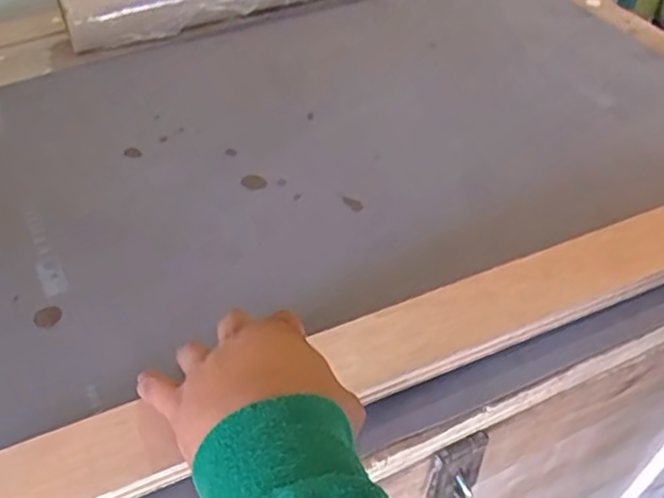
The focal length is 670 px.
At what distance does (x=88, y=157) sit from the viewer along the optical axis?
59.1 cm

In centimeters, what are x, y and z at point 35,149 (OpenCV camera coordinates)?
(-27.5, -9.0, 61.2)

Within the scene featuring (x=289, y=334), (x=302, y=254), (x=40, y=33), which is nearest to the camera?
(x=289, y=334)

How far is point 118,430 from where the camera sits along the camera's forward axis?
372mm

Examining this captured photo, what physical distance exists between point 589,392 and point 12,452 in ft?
1.264

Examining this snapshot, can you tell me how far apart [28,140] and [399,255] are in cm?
37.3

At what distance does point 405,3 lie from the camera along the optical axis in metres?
0.797

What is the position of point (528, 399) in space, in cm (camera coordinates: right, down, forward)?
(12.8, 10.0, 44.1)

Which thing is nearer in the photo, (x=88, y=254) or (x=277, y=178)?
(x=88, y=254)

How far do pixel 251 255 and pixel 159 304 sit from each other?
81 mm

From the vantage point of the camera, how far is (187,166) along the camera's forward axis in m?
0.591

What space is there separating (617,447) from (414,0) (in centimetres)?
54.3

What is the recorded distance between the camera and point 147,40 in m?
0.727

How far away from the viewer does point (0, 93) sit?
0.663m

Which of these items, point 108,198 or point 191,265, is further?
point 108,198

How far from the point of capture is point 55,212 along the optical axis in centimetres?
55.3

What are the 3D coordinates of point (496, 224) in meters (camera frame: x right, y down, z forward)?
(0.118, -0.016, 0.502)

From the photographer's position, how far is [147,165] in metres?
0.597

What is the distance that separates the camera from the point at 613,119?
64.3 centimetres

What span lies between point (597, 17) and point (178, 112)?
0.479 metres

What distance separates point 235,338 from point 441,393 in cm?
15.2

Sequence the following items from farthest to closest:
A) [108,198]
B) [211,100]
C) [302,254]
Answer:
[211,100], [108,198], [302,254]

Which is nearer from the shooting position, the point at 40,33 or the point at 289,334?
the point at 289,334
